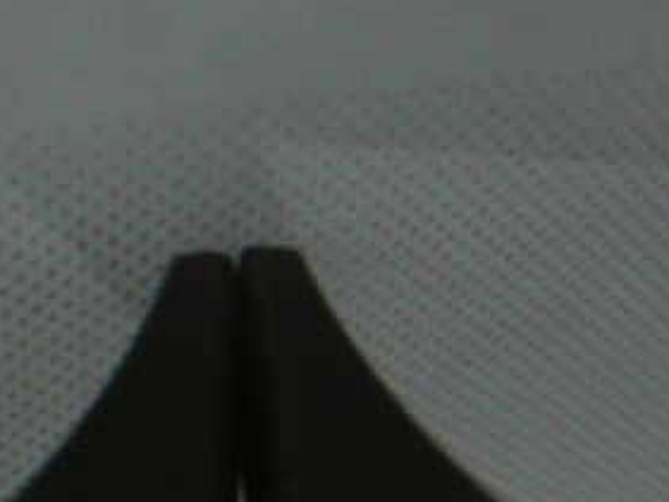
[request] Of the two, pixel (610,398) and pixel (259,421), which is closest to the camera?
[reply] pixel (259,421)
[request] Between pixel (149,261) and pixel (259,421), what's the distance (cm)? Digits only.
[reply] 3.8
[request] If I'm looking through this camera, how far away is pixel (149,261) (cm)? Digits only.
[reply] 13.1
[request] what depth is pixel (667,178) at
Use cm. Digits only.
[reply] 14.9
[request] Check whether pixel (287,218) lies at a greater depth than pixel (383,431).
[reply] yes
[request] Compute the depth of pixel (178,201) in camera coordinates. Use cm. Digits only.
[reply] 12.8
